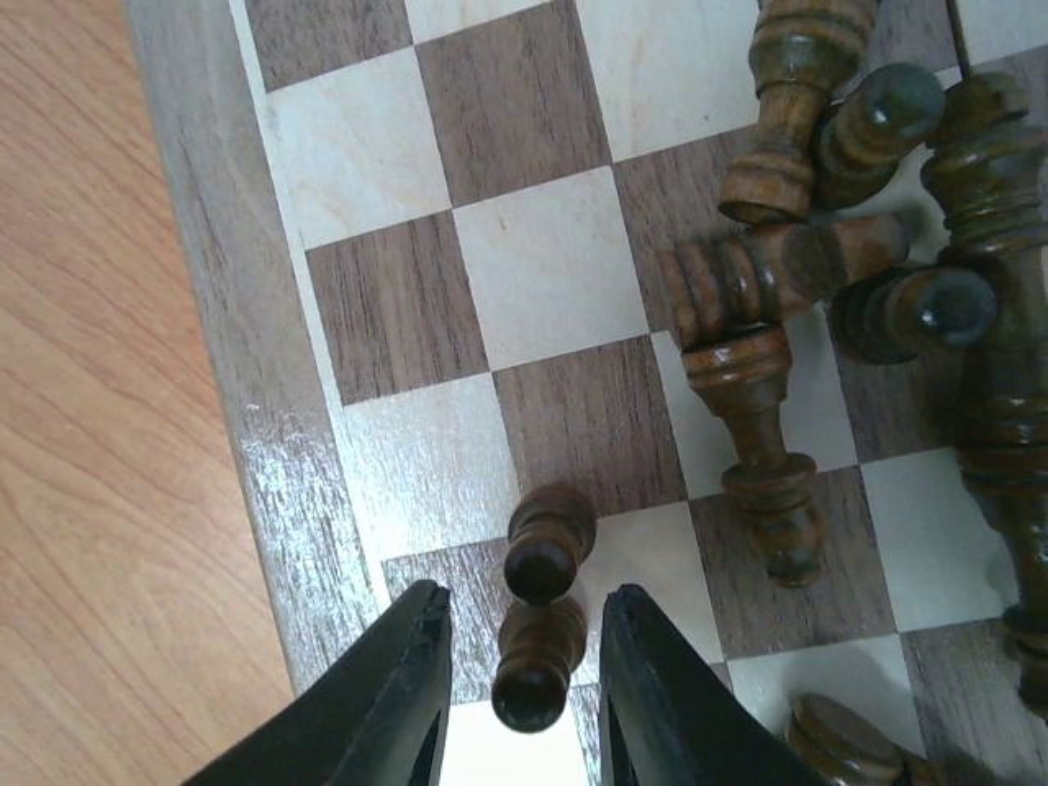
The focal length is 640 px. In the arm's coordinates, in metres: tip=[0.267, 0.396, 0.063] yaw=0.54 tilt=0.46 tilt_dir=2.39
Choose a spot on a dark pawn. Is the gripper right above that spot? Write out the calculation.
Dark pawn: pixel (536, 673)
Spot straight below the gripper: (533, 608)
Offset right in the image ≈ 0.001 m
Offset up in the image ≈ -0.005 m
Image right, in the arm's axes = (cos(yaw), sin(yaw)) = (cos(0.54), sin(0.54)) = (0.858, 0.514)
Image up, in the arm's axes = (-sin(yaw), cos(yaw)) = (-0.514, 0.858)
Move = offset right × image right + offset up × image up = 0.001 × (0.858, 0.514) + (-0.005) × (-0.514, 0.858) = (0.003, -0.004) m
New position = tip + move = (0.267, 0.396) + (0.003, -0.004) = (0.270, 0.392) m
Length of the move = √(0.003² + (-0.004)²) = 0.005 m
Lined up (within 0.02 m)? 0.005 < 0.02, so yes
